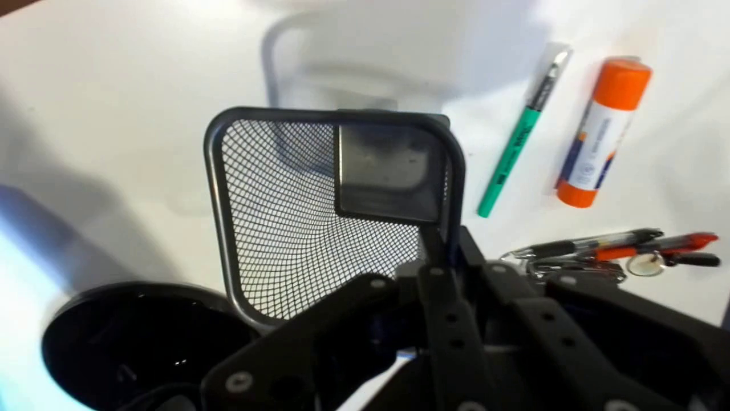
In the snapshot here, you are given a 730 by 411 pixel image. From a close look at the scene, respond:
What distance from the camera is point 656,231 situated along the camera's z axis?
1.263 ft

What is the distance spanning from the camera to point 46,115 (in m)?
0.242

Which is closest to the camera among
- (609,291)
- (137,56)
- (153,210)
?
(609,291)

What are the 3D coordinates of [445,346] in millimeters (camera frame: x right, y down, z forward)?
(16, 29, 88)

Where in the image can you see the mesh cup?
(319,240)

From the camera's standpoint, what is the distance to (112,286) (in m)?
0.323

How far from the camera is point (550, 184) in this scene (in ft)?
1.102

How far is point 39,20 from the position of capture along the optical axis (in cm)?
21.4

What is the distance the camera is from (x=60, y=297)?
0.324m

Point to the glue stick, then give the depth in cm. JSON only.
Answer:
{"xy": [599, 136], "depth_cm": 28.9}

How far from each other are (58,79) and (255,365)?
0.231 m

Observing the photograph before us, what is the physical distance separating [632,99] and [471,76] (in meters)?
0.106

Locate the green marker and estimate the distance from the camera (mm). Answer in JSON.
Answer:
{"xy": [509, 161], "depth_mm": 308}

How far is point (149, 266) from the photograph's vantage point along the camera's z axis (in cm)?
32.1

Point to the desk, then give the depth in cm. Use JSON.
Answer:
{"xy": [142, 148], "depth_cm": 26.5}

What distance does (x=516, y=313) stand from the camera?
0.100 m

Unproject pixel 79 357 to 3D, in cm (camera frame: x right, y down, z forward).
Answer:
(-23.7, 12.2, 34.5)

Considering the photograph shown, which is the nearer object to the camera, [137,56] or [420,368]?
[420,368]

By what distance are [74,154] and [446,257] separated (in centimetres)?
24.3

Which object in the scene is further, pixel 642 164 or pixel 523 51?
pixel 642 164

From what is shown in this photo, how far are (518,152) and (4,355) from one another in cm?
44.7
